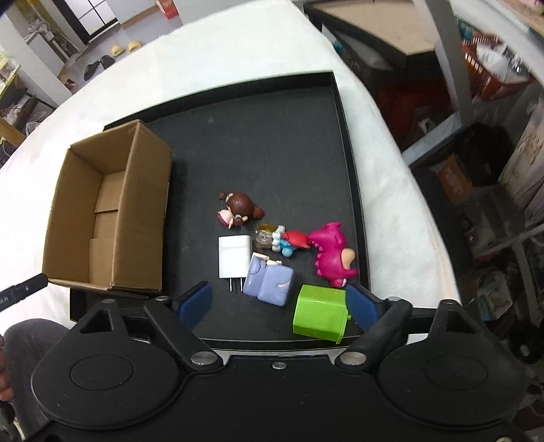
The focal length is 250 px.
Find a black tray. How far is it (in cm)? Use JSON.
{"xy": [272, 153], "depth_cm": 32.1}
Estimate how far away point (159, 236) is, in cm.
27.8
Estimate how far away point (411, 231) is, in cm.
26.0
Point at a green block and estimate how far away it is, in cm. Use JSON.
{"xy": [319, 314], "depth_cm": 21.7}
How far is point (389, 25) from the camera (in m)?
0.423
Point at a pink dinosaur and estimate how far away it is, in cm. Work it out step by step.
Position in the image: (331, 253)
Edges: (315, 264), (348, 249)
Apparent size = sqrt((348 - 315)**2 + (264 - 249)**2) = 36 px
Actual size ~ 3.7 cm
Distance from the camera = focal length * actual size / apparent size = 250 * 3.7 / 36 = 25.7 cm
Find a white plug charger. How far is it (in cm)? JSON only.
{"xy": [233, 256], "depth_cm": 27.2}
